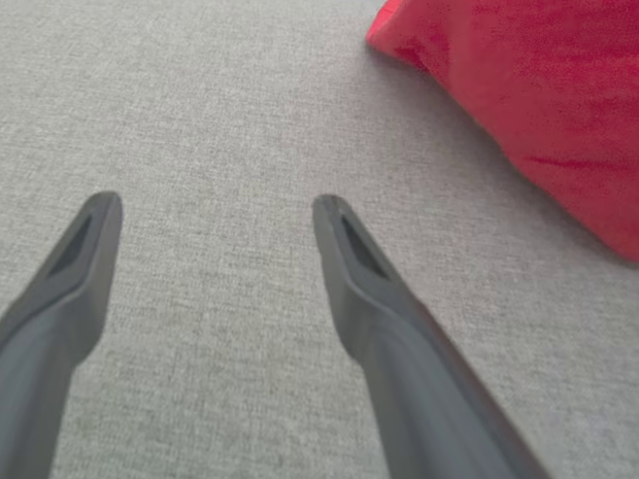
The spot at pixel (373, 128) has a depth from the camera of 23.3 cm.
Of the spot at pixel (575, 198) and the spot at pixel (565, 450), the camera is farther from the spot at pixel (575, 198).
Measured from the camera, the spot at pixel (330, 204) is 10.3 cm away.
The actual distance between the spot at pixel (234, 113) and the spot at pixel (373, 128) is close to 6.4 cm.
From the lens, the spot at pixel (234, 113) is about 22.4 cm away.
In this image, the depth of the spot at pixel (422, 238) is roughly 19.4 cm.
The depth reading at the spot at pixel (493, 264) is 19.3 cm.
